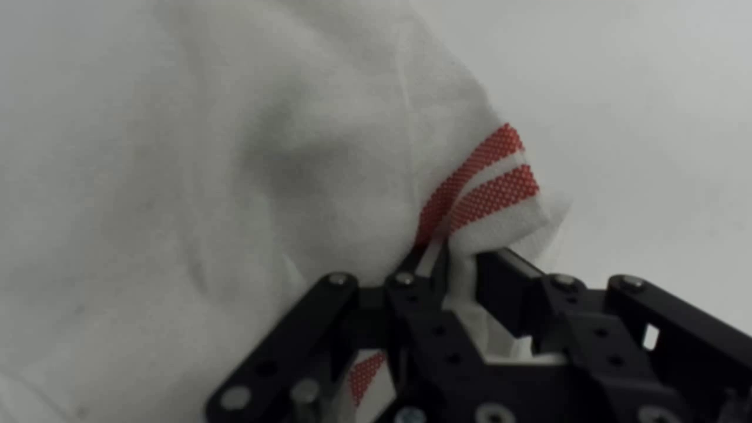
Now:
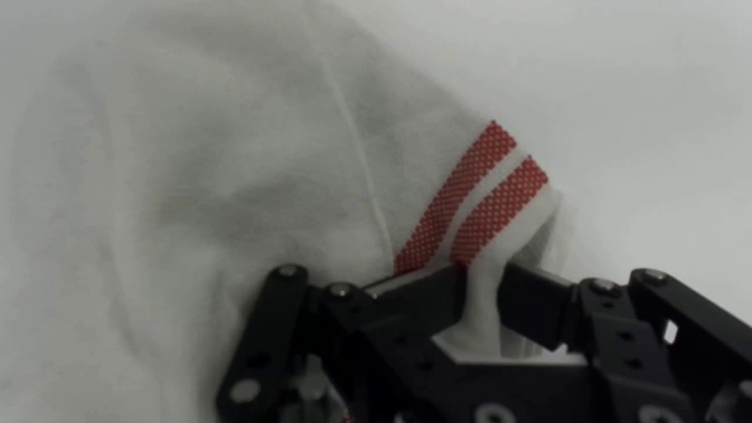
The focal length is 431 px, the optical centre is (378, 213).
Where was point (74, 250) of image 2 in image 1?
[112, 294]
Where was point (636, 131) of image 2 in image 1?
[614, 152]
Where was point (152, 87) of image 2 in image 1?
[183, 135]
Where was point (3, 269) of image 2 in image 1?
[43, 317]
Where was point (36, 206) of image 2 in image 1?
[72, 254]
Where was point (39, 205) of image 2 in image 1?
[74, 253]
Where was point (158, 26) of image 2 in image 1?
[185, 75]
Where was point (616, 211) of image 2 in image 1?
[598, 223]
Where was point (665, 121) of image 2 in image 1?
[638, 142]
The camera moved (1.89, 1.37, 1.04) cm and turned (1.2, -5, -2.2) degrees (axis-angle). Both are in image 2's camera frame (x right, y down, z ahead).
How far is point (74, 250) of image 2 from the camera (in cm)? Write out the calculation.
Same point in image 1: (112, 294)
Lens distortion: small
With the camera's turn undone = (112, 294) rotated by (-1.2, 5, 2.2) degrees = (158, 290)
Shift in x = 158 - 74 = 84 px
Pixels from centre = 158 - 378 = -220 px
Depth = (focal length · move right - pixels from centre · move ahead) / shift = (431 · 1.89 - (-220) · 1.04) / 84 = (814.59 - (-228.8)) / 84 = 1043.39 / 84 = 12.4 cm
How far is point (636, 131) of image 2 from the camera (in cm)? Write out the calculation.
Same point in image 1: (614, 152)
Lens distortion: small
With the camera's turn undone = (614, 152) rotated by (-1.2, 5, 2.2) degrees = (667, 168)
Shift in y = 168 - 131 = 37 px
Pixels from centre = 168 - 213 = -45 px
Depth = (focal length · move down - pixels from centre · move ahead) / shift = (431 · 1.37 - (-45) · 1.04) / 37 = (590.47 - (-46.8)) / 37 = 637.27 / 37 = 17.2 cm
